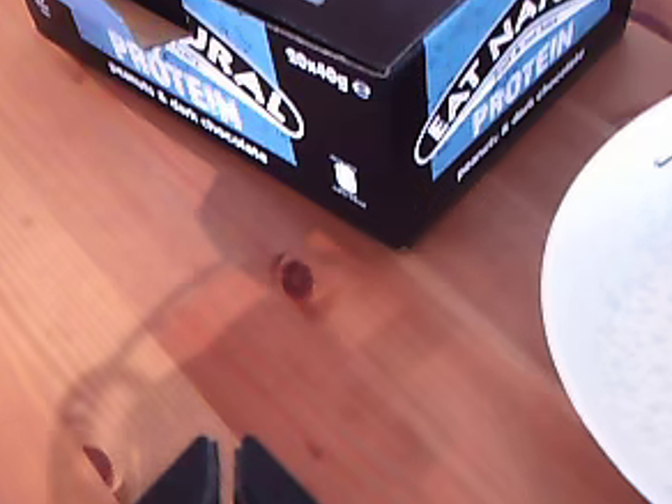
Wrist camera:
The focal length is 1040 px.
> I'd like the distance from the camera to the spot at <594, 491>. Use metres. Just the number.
0.329
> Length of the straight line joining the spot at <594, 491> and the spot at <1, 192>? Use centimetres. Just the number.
26.4
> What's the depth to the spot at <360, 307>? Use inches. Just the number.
14.9
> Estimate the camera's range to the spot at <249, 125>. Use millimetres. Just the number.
398
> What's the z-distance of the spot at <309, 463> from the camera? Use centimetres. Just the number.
34.4
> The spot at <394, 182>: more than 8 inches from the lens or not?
Yes.
